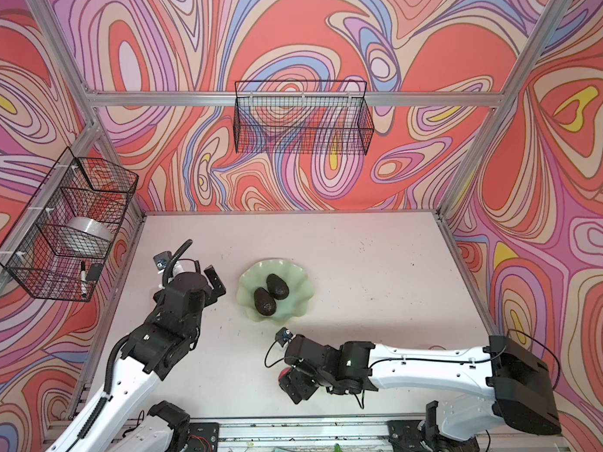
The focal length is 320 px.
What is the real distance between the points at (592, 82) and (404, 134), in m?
0.447
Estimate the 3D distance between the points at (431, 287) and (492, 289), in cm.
18.1
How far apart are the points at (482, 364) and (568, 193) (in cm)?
55.4
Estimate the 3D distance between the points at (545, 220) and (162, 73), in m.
1.078
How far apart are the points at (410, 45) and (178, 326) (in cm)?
90.4
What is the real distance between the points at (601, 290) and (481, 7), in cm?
71.0
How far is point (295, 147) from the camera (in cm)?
108.1
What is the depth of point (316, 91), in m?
0.933
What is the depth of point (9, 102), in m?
0.668
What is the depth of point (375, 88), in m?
0.935
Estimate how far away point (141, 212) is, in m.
1.244
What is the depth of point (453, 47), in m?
0.840
